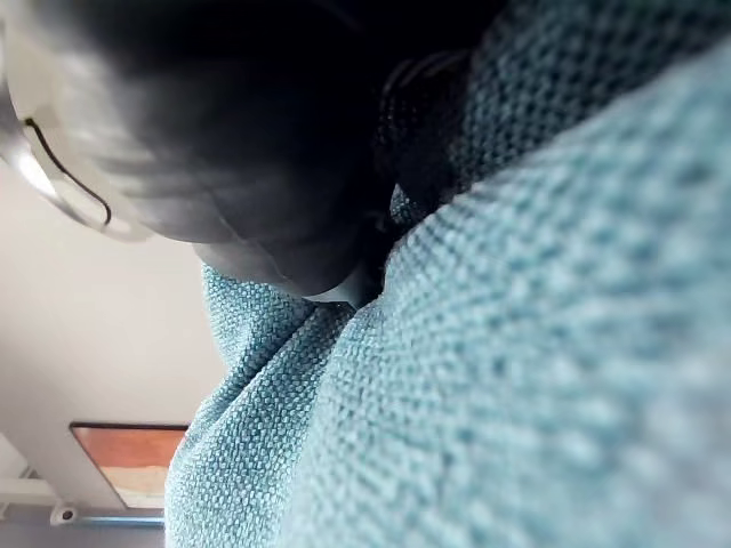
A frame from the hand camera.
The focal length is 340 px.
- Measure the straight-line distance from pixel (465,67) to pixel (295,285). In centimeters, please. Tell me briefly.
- 4.9 cm
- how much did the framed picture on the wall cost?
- Can't tell the picture's price from a photo.
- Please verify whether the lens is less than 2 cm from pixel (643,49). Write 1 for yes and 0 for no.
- 0
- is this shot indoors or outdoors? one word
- Indoors
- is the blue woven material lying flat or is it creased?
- It's creased, with a clear fold in it.
